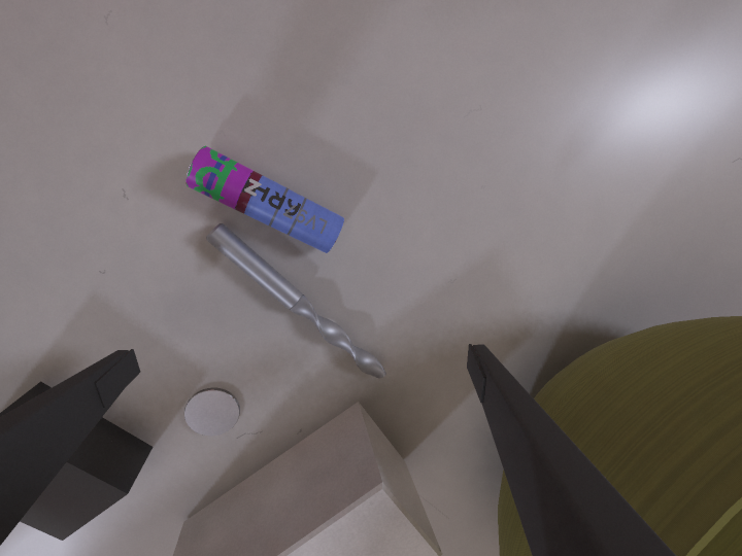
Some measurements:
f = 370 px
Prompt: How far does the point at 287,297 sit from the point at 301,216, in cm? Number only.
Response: 3

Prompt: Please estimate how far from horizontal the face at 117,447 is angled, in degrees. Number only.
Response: 90

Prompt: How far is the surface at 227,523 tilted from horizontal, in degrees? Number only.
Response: 90

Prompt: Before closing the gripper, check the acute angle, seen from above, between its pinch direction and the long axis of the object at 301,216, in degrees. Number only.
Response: 29

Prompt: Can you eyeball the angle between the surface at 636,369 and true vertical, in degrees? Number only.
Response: 17

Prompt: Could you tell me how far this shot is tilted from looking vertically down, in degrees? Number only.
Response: 18

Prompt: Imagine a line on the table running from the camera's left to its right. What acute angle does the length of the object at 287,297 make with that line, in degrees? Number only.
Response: 46

